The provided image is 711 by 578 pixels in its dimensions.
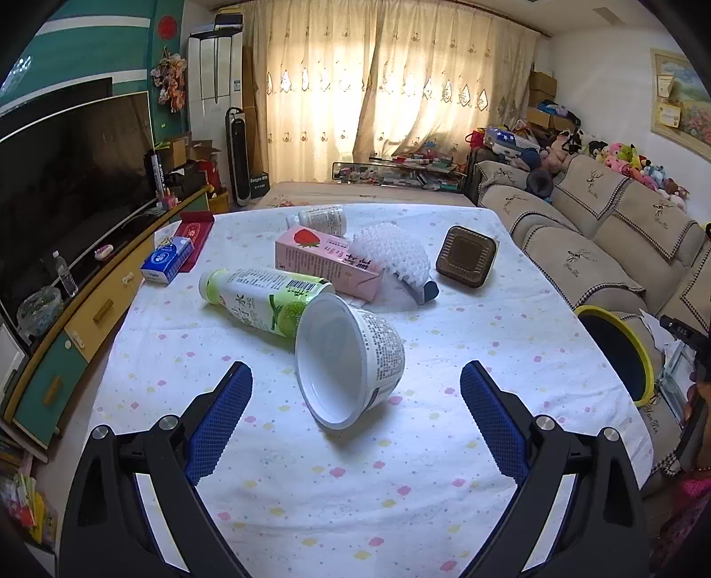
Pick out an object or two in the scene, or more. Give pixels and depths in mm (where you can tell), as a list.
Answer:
- green-labelled bottle [262,298]: 227 mm
- black television [67,178]
- tipped white plastic cup [351,356]: 182 mm
- dotted white tablecloth [311,480]: 156 mm

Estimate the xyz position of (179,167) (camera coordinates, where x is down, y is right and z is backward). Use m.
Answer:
(-0.933, -1.287, -1.574)

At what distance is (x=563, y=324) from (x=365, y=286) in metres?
0.27

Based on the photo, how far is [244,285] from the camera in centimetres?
23.8

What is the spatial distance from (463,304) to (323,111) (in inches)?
109.39

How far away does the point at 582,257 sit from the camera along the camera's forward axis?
956 mm

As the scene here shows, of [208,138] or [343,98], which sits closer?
[208,138]

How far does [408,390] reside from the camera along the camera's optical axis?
21.8 cm

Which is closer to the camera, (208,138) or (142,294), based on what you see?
(142,294)

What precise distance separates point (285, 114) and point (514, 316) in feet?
9.48

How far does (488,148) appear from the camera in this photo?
203.2 centimetres

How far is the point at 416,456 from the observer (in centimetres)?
17.2

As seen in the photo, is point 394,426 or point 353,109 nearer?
point 394,426

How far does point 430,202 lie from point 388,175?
57.6cm

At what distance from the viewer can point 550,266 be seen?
1101mm

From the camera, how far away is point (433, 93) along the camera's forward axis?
6.946ft

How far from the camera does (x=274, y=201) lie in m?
2.01

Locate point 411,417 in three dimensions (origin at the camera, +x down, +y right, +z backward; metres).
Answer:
(0.099, 0.047, -0.198)
